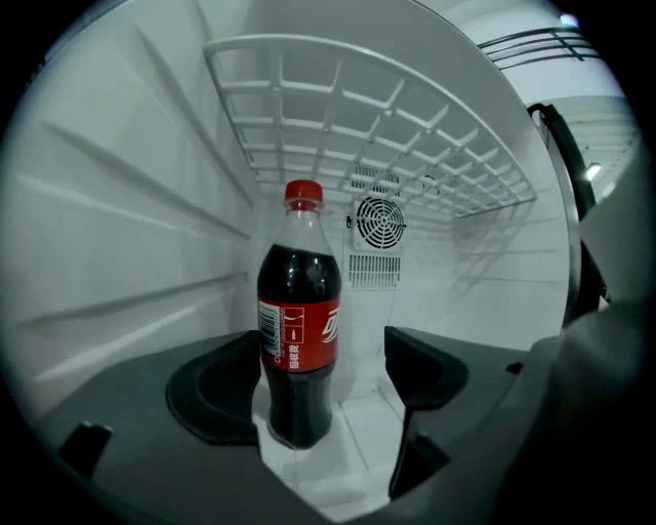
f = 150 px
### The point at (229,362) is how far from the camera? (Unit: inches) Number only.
2.2

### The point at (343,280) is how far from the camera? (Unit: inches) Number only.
8.4

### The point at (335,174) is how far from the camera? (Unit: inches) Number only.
6.1

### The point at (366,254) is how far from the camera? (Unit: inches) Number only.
8.7

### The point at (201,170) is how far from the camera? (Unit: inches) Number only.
2.5

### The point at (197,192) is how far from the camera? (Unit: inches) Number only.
2.5

